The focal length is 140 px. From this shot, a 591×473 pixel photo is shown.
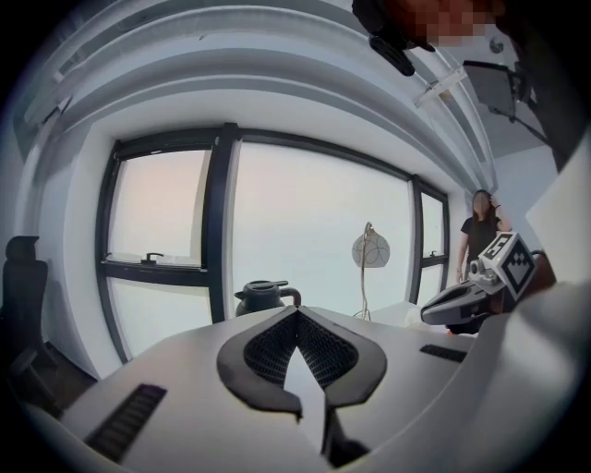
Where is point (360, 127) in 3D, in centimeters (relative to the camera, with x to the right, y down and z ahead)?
(38.6, -66.5, 66.0)

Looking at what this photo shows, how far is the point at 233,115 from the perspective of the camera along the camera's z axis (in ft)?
1.918

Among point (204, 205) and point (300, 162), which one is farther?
point (300, 162)

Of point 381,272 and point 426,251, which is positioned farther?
point 426,251

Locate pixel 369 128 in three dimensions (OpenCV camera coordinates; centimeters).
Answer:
(44.7, -66.2, 65.8)

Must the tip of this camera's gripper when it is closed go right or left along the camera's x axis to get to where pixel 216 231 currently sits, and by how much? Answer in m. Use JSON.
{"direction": "left", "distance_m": 0.402}

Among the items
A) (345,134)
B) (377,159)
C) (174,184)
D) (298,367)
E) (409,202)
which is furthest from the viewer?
(409,202)

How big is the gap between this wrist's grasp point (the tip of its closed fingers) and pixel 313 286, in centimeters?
79.7

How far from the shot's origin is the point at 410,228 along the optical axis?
1.125 metres

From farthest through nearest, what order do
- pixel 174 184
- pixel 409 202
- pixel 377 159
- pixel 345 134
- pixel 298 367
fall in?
1. pixel 409 202
2. pixel 377 159
3. pixel 345 134
4. pixel 174 184
5. pixel 298 367

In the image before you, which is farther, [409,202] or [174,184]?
[409,202]

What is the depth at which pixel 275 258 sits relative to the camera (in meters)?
0.797

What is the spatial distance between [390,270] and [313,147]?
1.137m

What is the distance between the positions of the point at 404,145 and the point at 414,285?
1.252m

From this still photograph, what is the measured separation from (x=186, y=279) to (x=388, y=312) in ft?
3.380

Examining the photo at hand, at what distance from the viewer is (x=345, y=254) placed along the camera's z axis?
0.920 m

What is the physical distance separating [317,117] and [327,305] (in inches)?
45.63

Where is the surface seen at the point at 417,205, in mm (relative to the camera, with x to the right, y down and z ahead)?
(1179, -318, 1082)

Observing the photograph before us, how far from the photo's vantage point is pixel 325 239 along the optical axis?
879mm

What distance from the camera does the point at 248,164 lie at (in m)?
0.756

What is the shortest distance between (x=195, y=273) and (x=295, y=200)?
0.695 m

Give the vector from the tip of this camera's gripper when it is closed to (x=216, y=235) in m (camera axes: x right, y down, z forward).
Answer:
(-0.401, -0.070, 0.531)

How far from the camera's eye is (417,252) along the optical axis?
3.596 feet

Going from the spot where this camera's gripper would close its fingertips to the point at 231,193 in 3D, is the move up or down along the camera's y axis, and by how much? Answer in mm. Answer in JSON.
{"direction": "up", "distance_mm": 304}

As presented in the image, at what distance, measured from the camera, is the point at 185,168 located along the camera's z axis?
2.093 ft

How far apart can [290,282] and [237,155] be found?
82.7cm

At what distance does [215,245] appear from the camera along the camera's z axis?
0.640 metres
